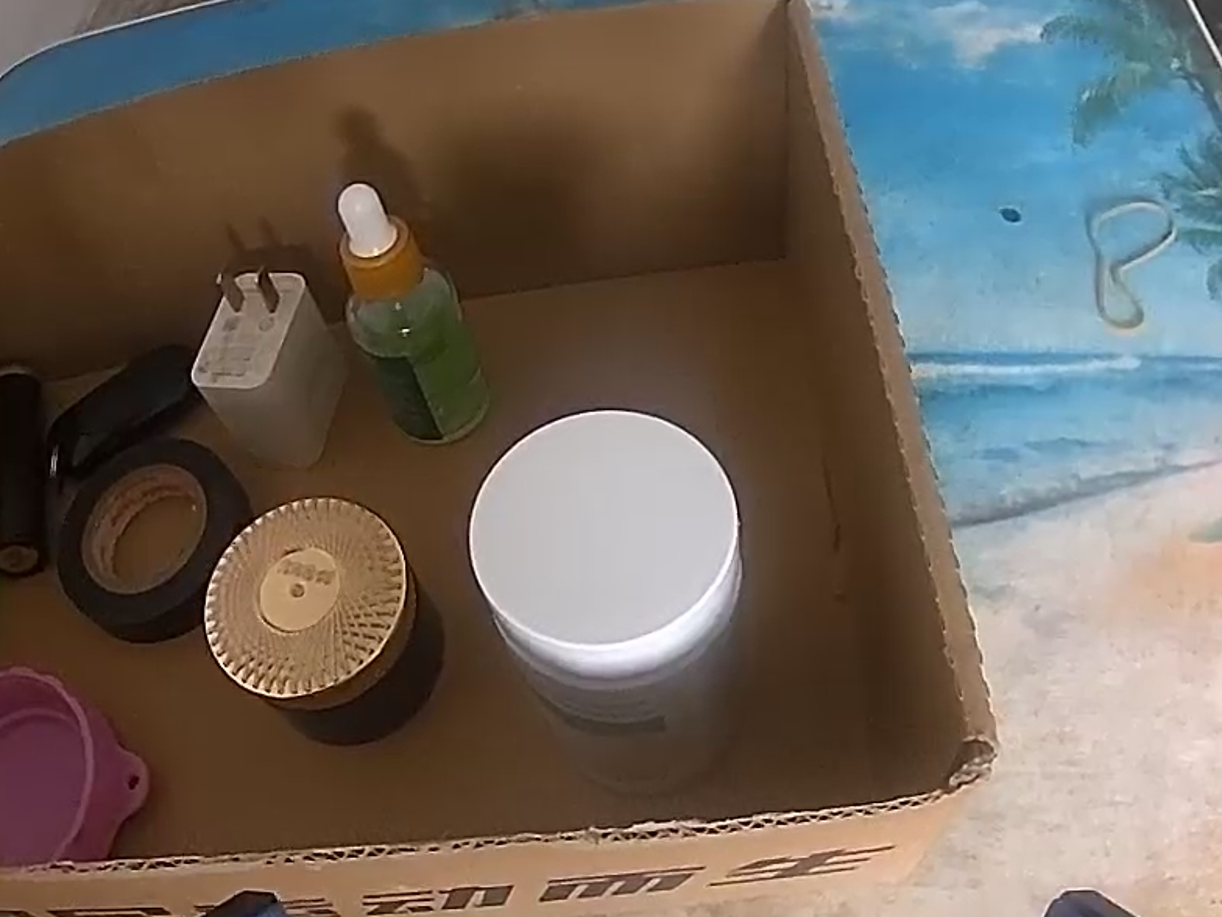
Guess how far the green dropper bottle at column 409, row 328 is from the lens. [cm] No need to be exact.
30 centimetres
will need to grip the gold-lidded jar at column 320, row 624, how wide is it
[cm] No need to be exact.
5 centimetres
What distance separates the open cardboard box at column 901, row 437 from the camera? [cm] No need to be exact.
21 centimetres
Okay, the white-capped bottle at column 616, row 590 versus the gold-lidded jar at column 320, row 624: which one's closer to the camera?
the white-capped bottle
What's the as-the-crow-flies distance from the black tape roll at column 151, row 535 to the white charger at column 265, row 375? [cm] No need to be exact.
7 centimetres
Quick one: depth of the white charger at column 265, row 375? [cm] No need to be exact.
31 centimetres
